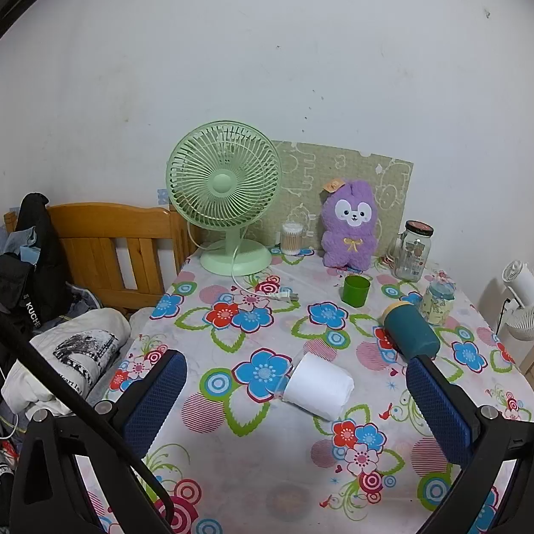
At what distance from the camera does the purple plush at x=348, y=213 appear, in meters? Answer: The purple plush at x=348, y=213 sits about 0.608 m away.
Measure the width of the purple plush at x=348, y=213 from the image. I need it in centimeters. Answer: Approximately 12.5 cm.
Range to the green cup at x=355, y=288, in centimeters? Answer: Somewhere near 49.2 cm.
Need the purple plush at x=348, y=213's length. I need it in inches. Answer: Approximately 8.5 in.
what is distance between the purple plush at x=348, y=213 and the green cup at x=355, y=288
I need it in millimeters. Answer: roughly 210 mm
